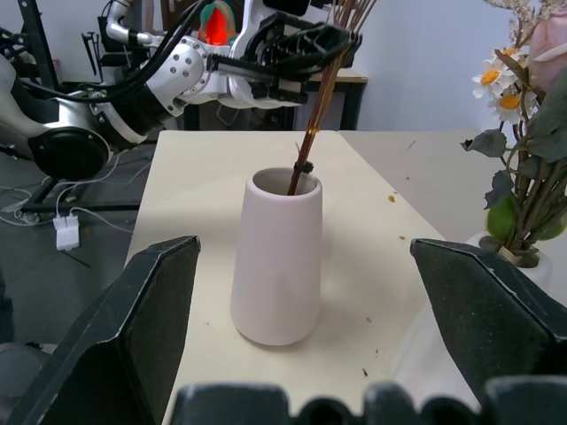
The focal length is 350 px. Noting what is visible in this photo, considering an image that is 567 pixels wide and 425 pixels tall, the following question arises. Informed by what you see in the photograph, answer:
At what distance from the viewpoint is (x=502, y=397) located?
0.049 metres

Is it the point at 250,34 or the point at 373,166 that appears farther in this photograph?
the point at 373,166

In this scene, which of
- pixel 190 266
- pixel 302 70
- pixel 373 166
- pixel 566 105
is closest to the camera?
pixel 190 266

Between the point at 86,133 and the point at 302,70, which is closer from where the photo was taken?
the point at 302,70

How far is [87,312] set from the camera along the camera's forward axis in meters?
0.062

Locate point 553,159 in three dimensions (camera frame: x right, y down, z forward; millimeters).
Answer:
(134, -26, 168)

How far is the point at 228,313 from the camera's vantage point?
327 millimetres

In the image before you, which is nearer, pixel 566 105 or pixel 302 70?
pixel 566 105

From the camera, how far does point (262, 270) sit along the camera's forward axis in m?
0.268

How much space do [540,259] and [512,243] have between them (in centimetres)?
1.8

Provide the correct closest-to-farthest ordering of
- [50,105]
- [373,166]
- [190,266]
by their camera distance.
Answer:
[190,266], [50,105], [373,166]

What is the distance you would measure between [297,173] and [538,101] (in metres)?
0.152

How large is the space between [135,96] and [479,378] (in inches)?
13.58

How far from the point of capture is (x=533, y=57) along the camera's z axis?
0.155 m

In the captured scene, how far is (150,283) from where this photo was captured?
2.66 inches

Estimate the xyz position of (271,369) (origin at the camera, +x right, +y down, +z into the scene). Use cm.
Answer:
(-0.6, 12.7, 28.0)

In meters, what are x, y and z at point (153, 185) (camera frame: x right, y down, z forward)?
(-0.195, -0.042, 0.545)

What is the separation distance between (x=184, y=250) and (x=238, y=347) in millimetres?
233

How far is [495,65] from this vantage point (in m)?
0.179

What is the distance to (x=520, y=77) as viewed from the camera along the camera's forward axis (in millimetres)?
163

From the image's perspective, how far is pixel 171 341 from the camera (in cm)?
7.7

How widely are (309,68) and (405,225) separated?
326 mm
